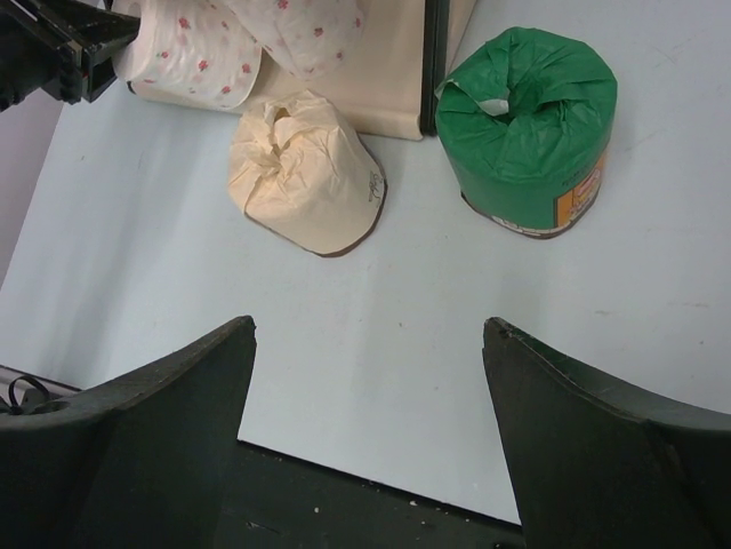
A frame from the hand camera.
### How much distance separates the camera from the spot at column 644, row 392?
Roughly 8.6 centimetres.

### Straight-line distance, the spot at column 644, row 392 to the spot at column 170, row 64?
Roughly 48.7 centimetres.

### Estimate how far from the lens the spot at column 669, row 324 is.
Roughly 31.4 centimetres.

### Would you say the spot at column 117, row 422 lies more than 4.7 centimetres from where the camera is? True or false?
True.

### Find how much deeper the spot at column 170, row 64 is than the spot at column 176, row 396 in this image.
Roughly 34.4 centimetres.

